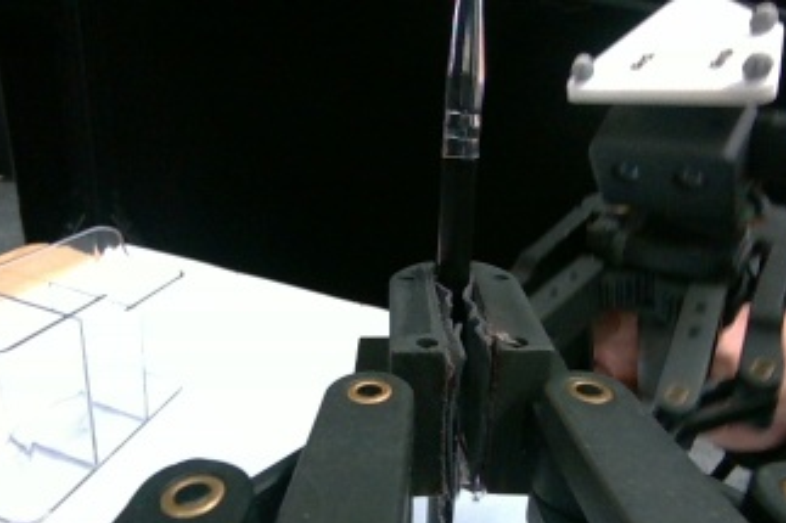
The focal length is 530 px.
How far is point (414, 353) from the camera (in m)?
0.080
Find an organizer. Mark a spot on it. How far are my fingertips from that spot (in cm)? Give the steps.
Where the fingertips would meet: at (444, 327), depth ≈ 11.4 cm
Organizer: at (42, 383), depth ≈ 23.6 cm
Forward = object depth - fingertip depth = 23.6 - 11.4 = 12.2 cm
Right of the fingertips ≈ -17.0 cm
Down from the fingertips ≈ 3.3 cm
Total distance = sqrt(forward^2 + right^2 + down^2) = sqrt(12.2^2 + (-17.0)^2 + 3.3^2) = 21.2 cm
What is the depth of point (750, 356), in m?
0.144
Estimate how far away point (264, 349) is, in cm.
41.2
